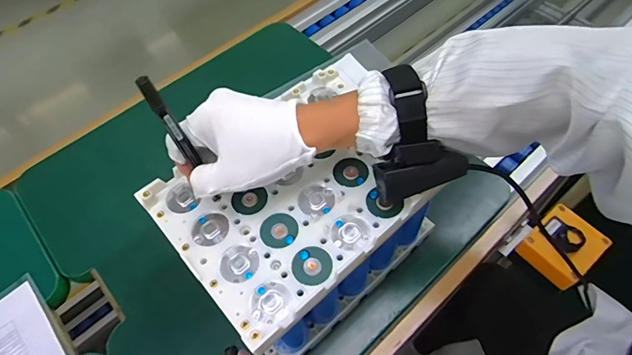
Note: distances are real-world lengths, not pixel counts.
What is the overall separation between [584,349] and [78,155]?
31.22 inches

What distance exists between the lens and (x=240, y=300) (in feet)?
1.019

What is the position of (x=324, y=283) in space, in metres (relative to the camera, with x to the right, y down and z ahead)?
(0.007, 0.081, 0.306)

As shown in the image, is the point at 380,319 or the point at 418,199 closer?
the point at 418,199

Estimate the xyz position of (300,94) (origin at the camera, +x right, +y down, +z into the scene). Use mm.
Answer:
(-16, -85, 410)

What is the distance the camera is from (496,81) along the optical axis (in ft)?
0.899

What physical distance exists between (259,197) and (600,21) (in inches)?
78.64

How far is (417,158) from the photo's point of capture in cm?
30.9

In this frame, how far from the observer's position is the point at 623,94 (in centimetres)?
24.7

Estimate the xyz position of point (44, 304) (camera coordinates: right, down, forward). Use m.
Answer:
(-0.319, 0.149, 0.471)

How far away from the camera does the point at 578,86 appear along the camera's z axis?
25.7 cm

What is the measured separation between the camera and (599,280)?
22.92 inches

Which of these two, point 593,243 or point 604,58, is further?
point 593,243

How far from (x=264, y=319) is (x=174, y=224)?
117 mm

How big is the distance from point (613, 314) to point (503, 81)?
18.92 inches

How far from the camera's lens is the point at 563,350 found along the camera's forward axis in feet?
1.717

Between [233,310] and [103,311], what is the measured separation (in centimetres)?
31.3

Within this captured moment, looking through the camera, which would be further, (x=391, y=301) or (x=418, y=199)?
(x=391, y=301)

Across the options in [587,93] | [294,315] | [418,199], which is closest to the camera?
[587,93]

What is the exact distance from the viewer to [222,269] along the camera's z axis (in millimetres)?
326

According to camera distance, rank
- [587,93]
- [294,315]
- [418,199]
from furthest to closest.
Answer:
1. [418,199]
2. [294,315]
3. [587,93]

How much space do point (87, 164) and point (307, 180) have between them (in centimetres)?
47.9

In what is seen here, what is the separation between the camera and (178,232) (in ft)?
1.130
